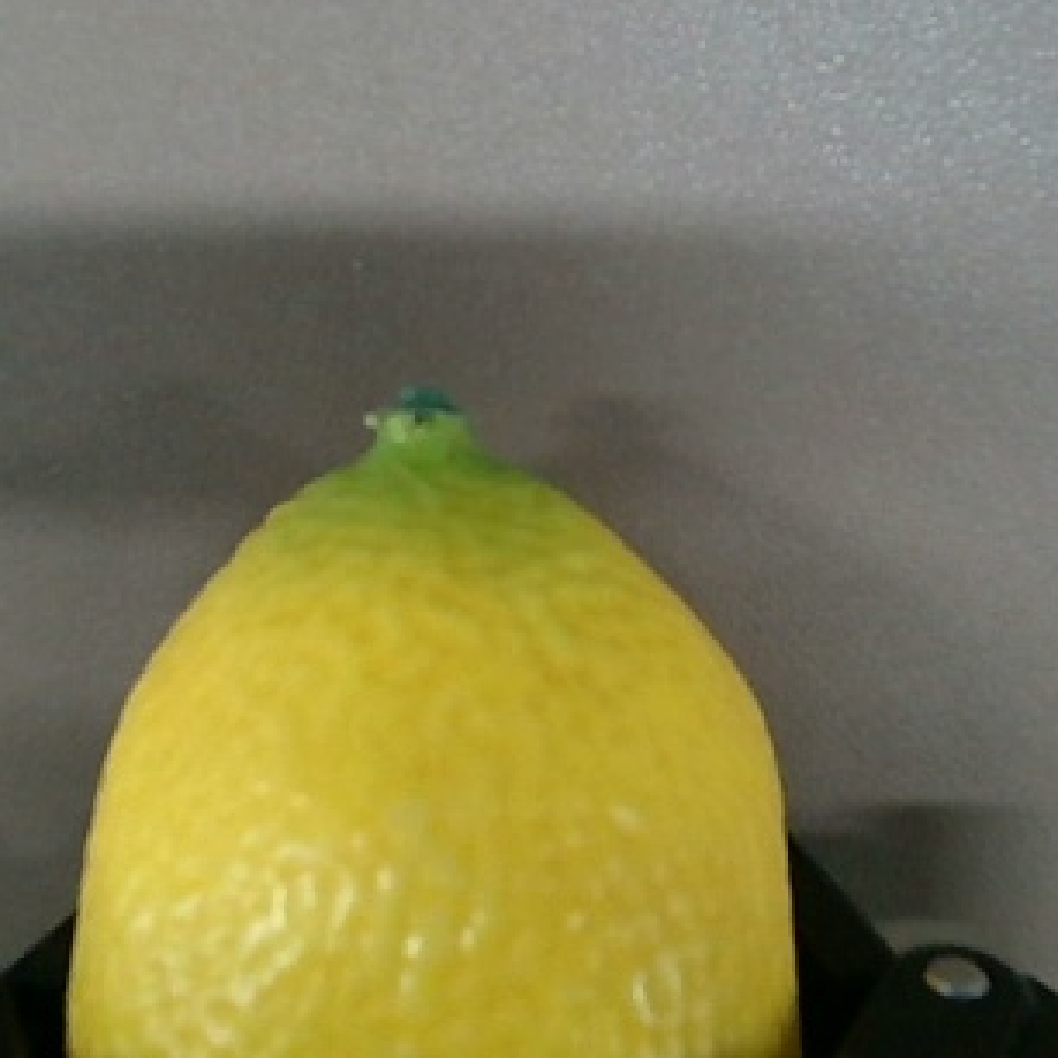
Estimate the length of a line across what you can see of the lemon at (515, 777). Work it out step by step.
Physical size ≈ 5.4 cm
Opposite edges: (101, 777), (776, 777)
Size in the image = 776 - 101 = 675 px
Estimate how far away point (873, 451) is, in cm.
13.8
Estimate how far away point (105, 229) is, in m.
0.137
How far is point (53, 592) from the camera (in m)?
0.141
